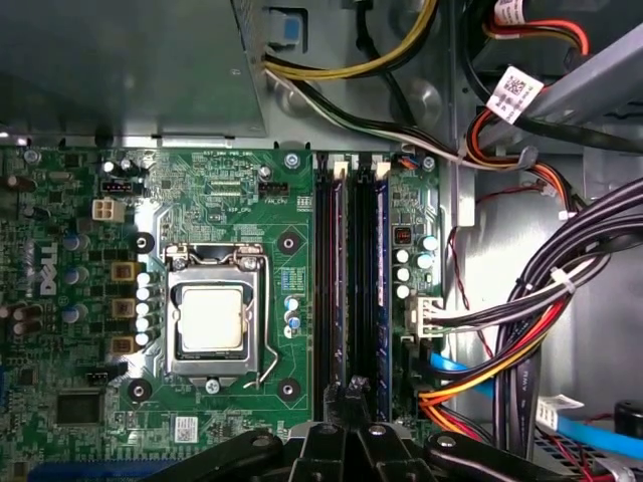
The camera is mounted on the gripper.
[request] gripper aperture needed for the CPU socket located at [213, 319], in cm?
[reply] 4.9 centimetres
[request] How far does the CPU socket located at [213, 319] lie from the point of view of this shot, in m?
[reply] 0.197 metres
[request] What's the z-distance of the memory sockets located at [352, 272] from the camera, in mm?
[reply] 202 millimetres
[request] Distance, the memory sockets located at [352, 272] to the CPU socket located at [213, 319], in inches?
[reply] 2.9 inches
